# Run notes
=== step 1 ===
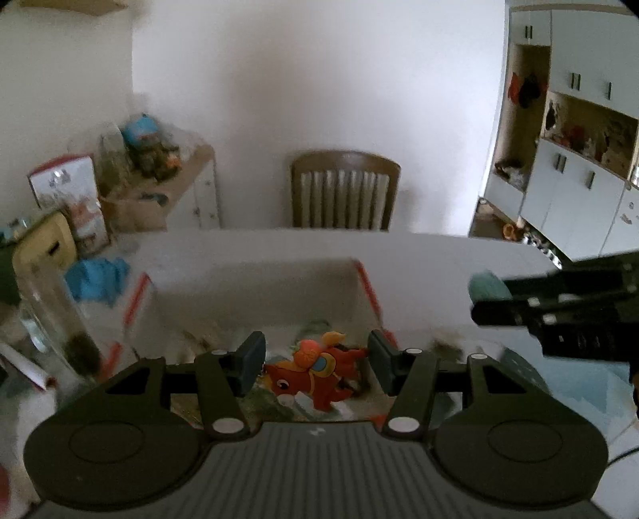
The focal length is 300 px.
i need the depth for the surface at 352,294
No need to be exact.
Roughly 40 centimetres
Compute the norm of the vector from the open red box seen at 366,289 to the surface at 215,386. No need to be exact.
Roughly 27 centimetres
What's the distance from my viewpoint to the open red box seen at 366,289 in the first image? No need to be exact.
Roughly 34 centimetres
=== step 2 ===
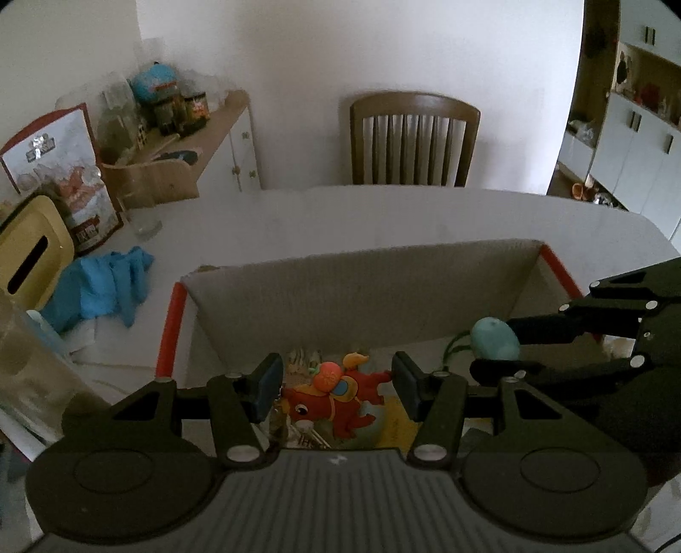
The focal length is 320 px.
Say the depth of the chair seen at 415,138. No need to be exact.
Roughly 100 centimetres
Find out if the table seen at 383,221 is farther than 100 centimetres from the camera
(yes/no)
No
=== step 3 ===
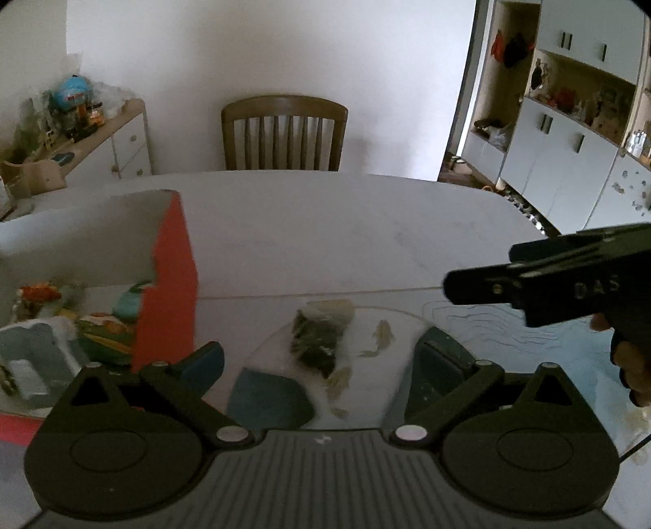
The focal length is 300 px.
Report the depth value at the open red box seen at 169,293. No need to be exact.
Roughly 20 centimetres
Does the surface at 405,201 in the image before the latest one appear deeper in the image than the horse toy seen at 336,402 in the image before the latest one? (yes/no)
Yes
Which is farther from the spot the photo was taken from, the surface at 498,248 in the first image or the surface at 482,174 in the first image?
The surface at 482,174 in the first image
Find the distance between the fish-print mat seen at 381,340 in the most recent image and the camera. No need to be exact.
Roughly 28 centimetres
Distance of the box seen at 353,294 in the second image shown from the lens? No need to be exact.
Roughly 23 centimetres
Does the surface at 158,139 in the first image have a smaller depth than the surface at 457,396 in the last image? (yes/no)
No
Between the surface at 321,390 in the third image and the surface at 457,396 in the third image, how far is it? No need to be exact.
Roughly 19 centimetres
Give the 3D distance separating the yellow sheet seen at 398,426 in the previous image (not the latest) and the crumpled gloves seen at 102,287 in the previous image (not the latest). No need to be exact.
Roughly 34 centimetres
